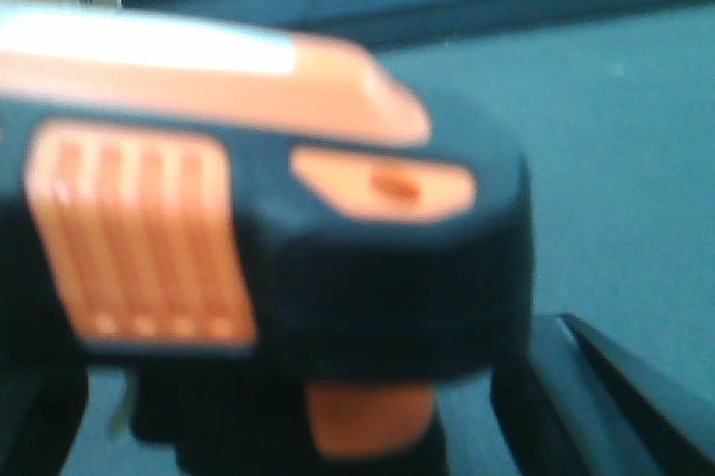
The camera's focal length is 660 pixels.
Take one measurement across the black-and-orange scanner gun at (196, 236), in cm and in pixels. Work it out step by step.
Physical size ≈ 6.2 cm
Edges: (195, 474), (197, 21)
Size in the image = √((197 - 195)² + (474 - 21)²) = 453 px
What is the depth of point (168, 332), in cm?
6.5
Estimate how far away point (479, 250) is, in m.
0.066
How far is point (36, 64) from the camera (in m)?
0.068
